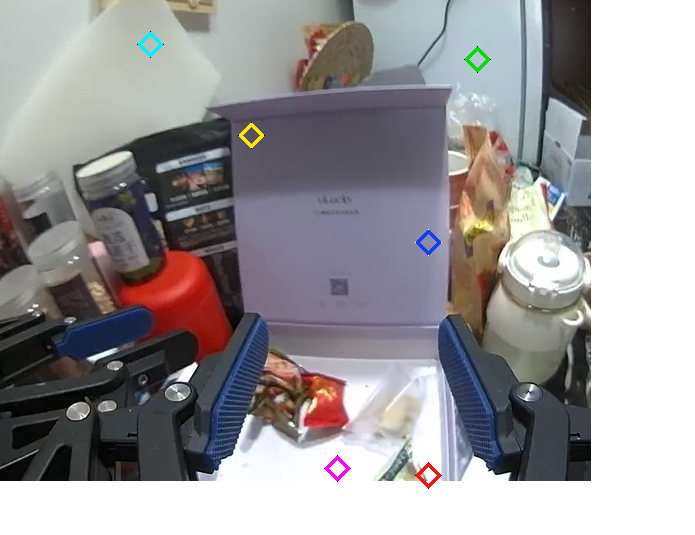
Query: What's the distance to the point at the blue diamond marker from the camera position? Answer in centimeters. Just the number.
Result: 33.1
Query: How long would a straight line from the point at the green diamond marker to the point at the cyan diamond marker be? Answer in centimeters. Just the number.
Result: 74.8
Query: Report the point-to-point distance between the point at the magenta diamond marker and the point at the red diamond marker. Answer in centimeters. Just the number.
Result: 8.4
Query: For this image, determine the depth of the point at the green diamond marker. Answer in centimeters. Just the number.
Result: 73.4
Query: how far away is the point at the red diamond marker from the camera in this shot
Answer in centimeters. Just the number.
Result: 26.0
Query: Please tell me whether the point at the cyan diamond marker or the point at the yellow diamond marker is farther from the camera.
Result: point at the cyan diamond marker
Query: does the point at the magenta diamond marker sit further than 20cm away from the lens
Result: Yes
